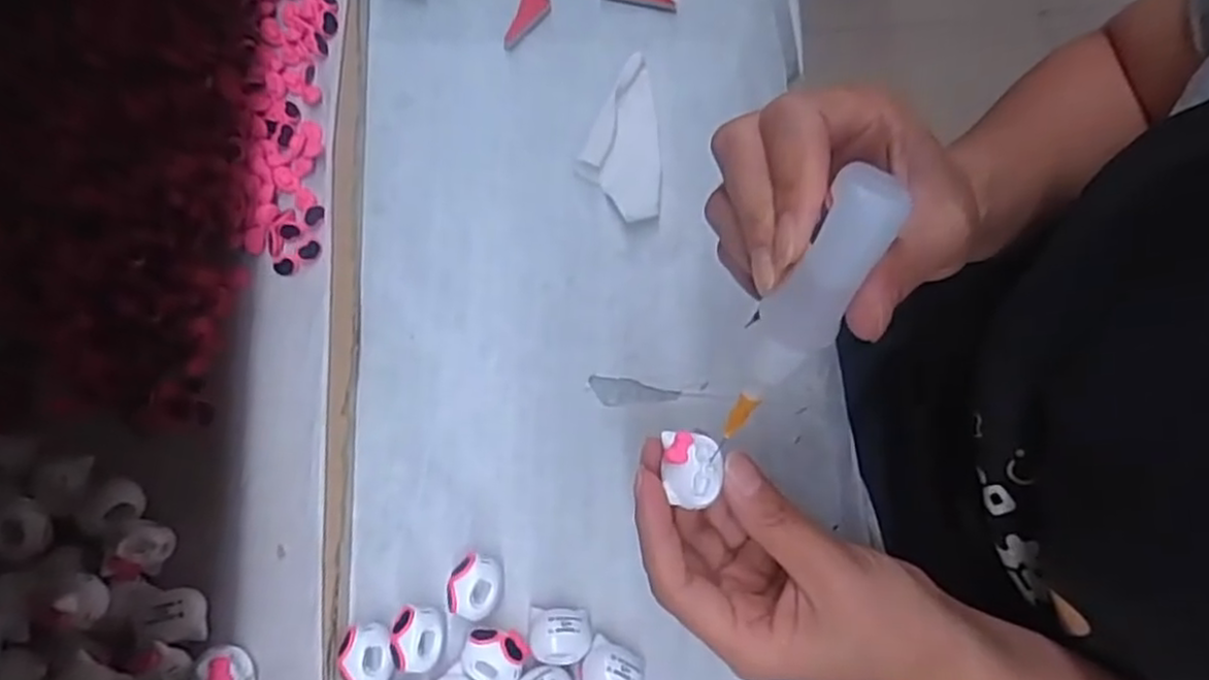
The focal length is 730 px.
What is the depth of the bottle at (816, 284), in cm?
20.7
